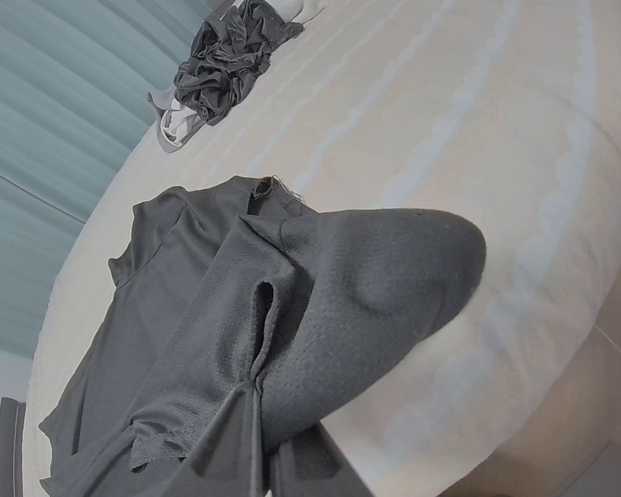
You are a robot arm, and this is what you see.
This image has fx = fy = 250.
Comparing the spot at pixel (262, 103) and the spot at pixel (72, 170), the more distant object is the spot at pixel (72, 170).
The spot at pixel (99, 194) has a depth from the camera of forty-seven inches.
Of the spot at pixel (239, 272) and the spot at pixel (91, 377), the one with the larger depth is the spot at pixel (91, 377).
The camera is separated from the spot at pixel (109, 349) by eight inches.
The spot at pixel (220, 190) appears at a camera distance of nine inches.
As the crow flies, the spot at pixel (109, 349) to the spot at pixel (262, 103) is fourteen inches.
